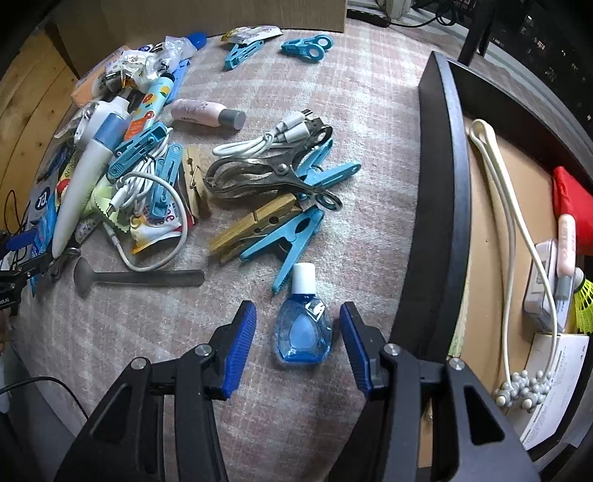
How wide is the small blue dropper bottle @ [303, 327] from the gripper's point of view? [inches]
1.0
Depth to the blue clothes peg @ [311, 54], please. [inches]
6.0
